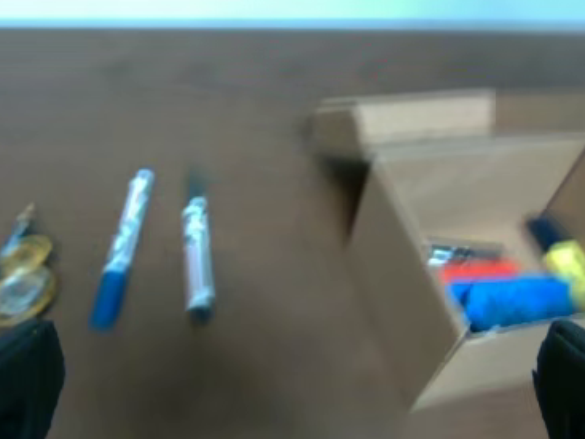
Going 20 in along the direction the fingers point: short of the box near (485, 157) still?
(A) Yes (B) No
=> (B) No
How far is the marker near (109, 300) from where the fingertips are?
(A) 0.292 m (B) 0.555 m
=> (A) 0.292 m
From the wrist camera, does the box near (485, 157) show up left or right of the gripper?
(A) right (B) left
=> (A) right
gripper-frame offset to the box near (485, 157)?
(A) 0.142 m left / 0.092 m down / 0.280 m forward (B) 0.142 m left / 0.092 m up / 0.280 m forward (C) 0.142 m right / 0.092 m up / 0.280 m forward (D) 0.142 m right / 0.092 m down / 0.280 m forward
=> (D) 0.142 m right / 0.092 m down / 0.280 m forward
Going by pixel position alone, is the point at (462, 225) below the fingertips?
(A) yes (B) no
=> (B) no
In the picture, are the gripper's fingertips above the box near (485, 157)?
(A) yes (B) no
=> (B) no
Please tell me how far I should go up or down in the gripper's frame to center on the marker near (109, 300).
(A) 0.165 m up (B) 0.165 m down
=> (B) 0.165 m down
